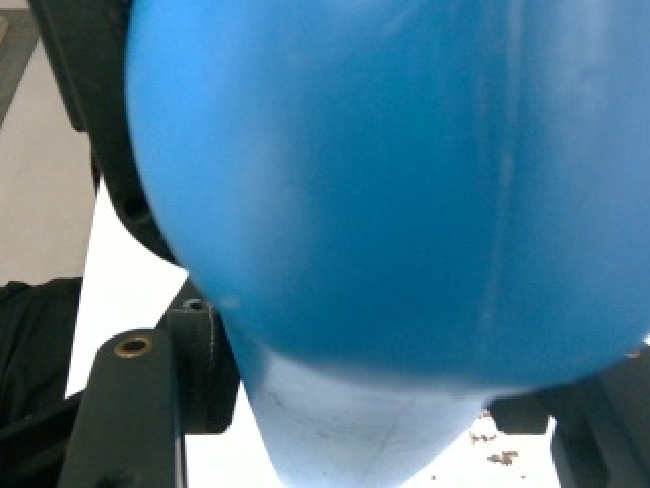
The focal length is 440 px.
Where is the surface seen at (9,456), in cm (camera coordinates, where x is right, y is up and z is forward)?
(-4.5, -3.0, 6.0)

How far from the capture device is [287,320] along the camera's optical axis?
0.153ft

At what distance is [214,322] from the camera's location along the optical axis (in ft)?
0.271

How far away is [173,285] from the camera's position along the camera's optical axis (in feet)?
0.919

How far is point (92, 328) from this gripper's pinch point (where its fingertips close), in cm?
21.7

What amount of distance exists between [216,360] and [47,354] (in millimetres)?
364

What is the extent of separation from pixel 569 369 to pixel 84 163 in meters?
1.355

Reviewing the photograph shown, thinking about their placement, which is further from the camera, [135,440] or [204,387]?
[204,387]

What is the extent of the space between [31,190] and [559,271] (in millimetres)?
1371

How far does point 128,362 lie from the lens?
0.066 m

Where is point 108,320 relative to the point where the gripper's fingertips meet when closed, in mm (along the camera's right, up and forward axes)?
(-139, -39, 155)

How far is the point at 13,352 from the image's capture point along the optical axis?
14.02 inches

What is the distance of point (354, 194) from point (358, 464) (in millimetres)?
71

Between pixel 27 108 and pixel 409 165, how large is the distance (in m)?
1.589

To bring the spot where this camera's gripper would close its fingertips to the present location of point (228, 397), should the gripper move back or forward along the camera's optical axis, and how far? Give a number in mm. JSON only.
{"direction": "back", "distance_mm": 34}

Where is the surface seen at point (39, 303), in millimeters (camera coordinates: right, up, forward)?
(-255, -54, 381)

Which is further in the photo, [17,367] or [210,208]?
[17,367]

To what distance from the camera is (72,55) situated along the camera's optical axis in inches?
2.99

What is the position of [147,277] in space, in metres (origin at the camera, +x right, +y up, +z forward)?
(-0.116, -0.022, 0.283)

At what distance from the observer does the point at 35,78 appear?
134.8 centimetres

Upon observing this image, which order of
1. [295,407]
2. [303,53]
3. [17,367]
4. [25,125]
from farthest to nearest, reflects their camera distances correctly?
[25,125], [17,367], [295,407], [303,53]

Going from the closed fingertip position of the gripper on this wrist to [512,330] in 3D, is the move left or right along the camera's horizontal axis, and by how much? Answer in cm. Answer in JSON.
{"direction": "right", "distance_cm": 1.6}

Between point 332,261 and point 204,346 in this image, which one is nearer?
point 332,261

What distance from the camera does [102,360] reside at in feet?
0.217

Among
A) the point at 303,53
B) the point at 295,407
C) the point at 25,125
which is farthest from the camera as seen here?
the point at 25,125

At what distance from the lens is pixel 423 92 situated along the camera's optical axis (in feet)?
0.126

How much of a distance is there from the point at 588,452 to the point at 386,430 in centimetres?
2.8
